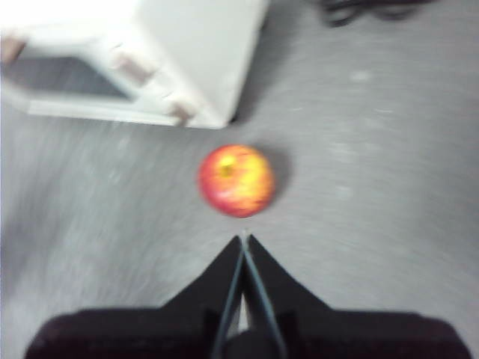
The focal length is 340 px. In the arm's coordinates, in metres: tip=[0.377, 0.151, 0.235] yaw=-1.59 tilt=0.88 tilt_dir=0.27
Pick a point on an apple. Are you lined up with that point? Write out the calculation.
Apple: pixel (236, 180)
Going straight down, the gripper lands at: (315, 302)
Error right in the image ≈ -0.060 m
Error up in the image ≈ 0.106 m
Image right, in the arm's axes = (cos(yaw), sin(yaw)) = (cos(-1.59), sin(-1.59)) = (-0.019, -1.000)
Image up, in the arm's axes = (-sin(yaw), cos(yaw)) = (1.000, -0.019)
Move = error right × image right + error up × image up = -0.060 × (-0.019, -1.000) + 0.106 × (1.000, -0.019) = (0.107, 0.058) m
Goal = tip + move = (0.377, 0.151) + (0.107, 0.058) = (0.484, 0.209) m
Length of the move = √(0.107² + 0.058²) = 0.122 m
Lined up (within 0.02 m)? 0.122 ≥ 0.02, so no
